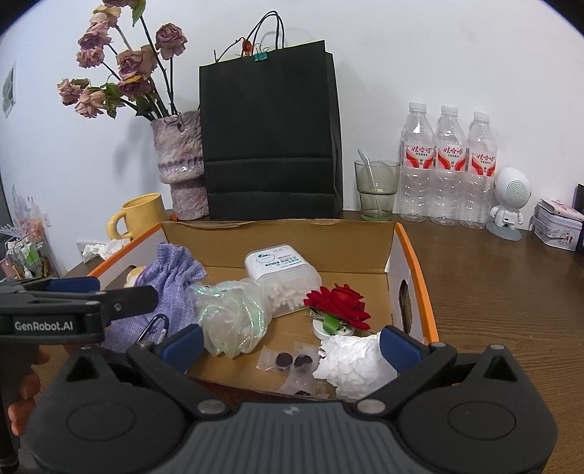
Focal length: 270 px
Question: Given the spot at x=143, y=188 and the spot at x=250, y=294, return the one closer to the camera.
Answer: the spot at x=250, y=294

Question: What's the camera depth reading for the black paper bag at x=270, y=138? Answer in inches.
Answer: approximately 17 inches

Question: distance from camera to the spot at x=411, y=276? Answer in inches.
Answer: approximately 9 inches

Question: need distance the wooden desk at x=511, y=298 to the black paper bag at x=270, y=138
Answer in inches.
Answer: approximately 17 inches

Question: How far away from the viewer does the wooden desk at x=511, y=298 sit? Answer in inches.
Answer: approximately 10 inches

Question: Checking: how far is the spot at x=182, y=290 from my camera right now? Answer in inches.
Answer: approximately 9 inches

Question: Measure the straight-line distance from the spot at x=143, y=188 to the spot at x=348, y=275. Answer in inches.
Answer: approximately 27 inches

